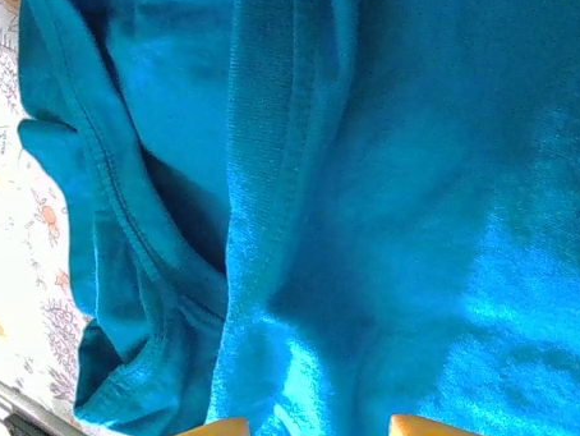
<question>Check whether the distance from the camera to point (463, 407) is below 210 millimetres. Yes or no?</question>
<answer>yes</answer>
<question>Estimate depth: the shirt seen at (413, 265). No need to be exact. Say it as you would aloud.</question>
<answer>one hundred thirty-nine millimetres</answer>
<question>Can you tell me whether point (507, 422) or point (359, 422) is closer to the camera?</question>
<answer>point (507, 422)</answer>
